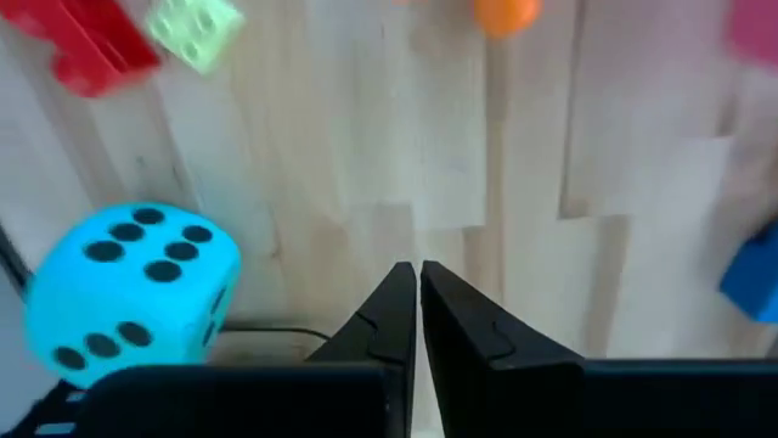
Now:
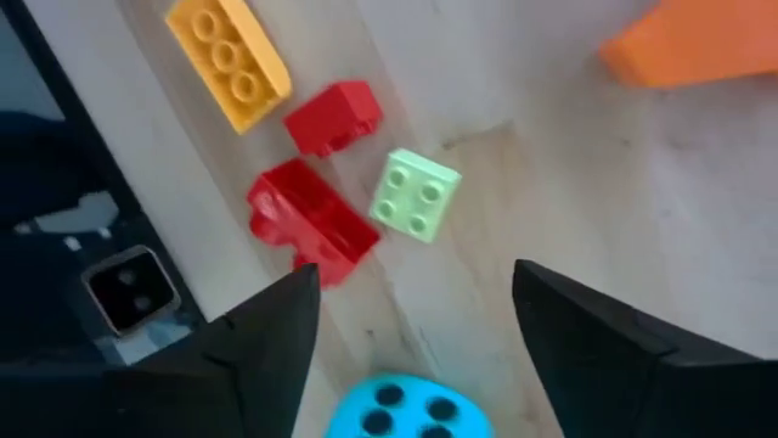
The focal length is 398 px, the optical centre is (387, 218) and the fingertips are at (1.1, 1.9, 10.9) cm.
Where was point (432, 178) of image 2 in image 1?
[211, 7]
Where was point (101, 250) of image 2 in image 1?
out of view
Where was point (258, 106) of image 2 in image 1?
out of view
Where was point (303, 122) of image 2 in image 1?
out of view
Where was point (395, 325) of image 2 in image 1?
[169, 160]
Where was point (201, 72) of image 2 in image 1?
out of view
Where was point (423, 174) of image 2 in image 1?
[204, 3]
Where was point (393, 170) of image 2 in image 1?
out of view
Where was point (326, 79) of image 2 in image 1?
out of view
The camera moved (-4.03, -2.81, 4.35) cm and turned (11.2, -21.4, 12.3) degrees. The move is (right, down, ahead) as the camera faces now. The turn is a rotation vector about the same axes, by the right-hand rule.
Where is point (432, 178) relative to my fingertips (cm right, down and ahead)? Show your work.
Same point in image 1: (211, 7)
Lens distortion: small
With the camera's turn undone = (211, 7) rotated by (-11.2, 21.4, -12.3) degrees = (349, 133)
Shift in x = 349 − 432 = -83 px
Pixels from centre = 349 − 387 = -38 px
Depth = (focal length × move right − pixels from centre × move ahead) / shift = (398 × (-4.03) − (-38) × 4.35) / (-83) = (-1603.94 − (-165.3)) / (-83) = -1438.64 / (-83) = 17.3 cm
Right of the camera = (x − centre x) × depth / focal length = (432 − 387) × 17.3 / 398 = 2.0 cm
Down from the camera = (y − centre y) × depth / focal length = (178 − 218) × 17.3 / 398 = -1.7 cm
From the fingertips = (right, down, depth) − fingertips = (2.0, -1.7, 17.3) − (1.1, 1.9, 10.9) = (0.9, -3.6, 6.4) cm
Between the fingers? no
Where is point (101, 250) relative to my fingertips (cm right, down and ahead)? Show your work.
Same point in image 1: out of view, so can't triangulate
Depth by eye ≈ 23.6 cm
Right of the camera ≈ -17.2 cm
Down from the camera ≈ 1.9 cm
From the fingertips = (right, down, depth) − fingertips = (-17.2, 1.9, 23.6) − (1.1, 1.9, 10.9) = (-18.3, 0.0, 12.7) cm
Between the fingers? no
